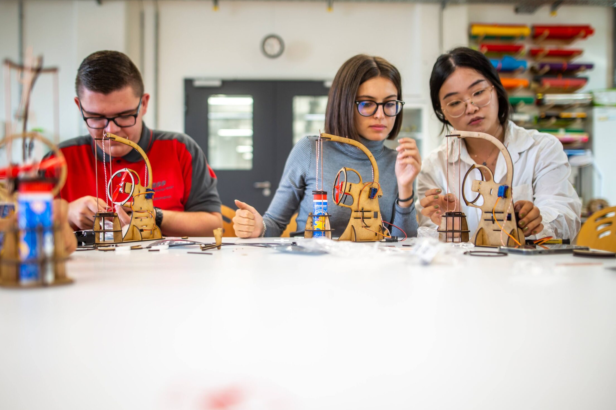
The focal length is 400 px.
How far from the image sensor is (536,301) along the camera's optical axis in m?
0.48

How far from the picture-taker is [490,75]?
1.70m

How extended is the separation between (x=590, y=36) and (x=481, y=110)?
14.5ft

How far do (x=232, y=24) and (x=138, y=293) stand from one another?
4.59 metres

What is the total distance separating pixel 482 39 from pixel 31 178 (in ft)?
16.4

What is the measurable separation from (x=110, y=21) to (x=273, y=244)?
4.24 metres

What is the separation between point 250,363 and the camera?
0.34 meters

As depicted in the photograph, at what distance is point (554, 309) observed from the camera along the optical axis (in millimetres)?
449

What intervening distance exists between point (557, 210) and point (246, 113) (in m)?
3.64

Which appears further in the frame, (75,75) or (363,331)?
(75,75)

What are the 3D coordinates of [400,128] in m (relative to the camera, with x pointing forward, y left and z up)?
(1.97, -0.45, 0.38)

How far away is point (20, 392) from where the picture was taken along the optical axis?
0.30 metres

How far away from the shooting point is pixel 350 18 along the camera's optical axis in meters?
4.58

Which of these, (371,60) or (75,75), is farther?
(75,75)

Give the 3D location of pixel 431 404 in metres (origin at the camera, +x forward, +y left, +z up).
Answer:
(0.32, -0.10, -0.16)

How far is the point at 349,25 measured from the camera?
457 cm

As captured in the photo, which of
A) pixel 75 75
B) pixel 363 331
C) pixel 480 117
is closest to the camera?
pixel 363 331

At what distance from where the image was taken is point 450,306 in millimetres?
459

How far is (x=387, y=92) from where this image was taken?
1.65 metres

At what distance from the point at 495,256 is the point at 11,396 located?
0.89 m

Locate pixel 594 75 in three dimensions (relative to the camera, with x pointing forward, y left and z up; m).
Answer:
(4.89, -3.45, 1.56)

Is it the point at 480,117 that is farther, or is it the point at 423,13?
the point at 423,13

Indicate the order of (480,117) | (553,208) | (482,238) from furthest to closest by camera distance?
(480,117), (553,208), (482,238)
